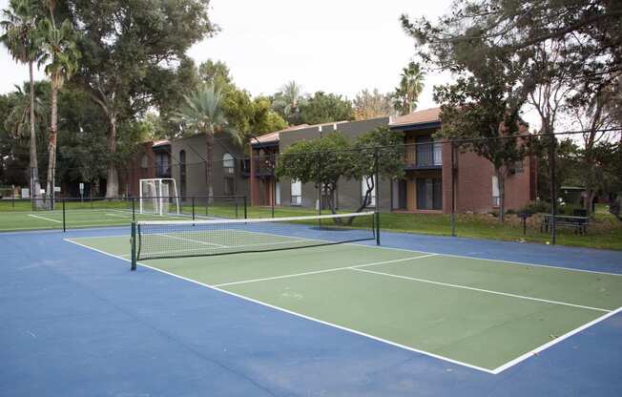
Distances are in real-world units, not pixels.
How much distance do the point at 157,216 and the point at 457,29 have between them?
60.1 ft

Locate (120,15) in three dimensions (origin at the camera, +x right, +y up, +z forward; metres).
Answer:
(-13.72, 13.17, 35.78)

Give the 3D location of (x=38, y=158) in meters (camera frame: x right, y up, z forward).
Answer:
(-24.04, 3.49, 43.81)

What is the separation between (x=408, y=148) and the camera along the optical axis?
27422 millimetres

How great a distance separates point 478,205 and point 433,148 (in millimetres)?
3767

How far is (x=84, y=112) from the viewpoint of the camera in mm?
40938

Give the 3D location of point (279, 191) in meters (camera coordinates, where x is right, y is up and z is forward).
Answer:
(-2.25, 0.50, 35.00)

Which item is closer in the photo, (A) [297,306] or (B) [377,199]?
(A) [297,306]

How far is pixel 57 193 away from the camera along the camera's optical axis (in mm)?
44188

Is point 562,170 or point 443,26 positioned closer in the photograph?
point 443,26

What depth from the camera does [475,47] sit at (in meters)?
10.9

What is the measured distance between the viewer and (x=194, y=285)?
8219mm

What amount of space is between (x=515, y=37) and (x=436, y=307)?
23.0 ft

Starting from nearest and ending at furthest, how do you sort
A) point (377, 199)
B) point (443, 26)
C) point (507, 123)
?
point (443, 26)
point (377, 199)
point (507, 123)

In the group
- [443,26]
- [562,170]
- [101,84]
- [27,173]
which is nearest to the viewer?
[443,26]

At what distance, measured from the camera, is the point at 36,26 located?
31.3 meters

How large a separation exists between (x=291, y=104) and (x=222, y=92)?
608 inches

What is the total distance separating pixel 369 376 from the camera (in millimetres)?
4242

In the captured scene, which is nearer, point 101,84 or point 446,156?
point 446,156

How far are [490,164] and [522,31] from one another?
16.1 meters

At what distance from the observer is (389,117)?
2764cm

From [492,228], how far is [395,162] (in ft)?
14.6

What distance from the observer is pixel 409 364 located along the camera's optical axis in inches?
178
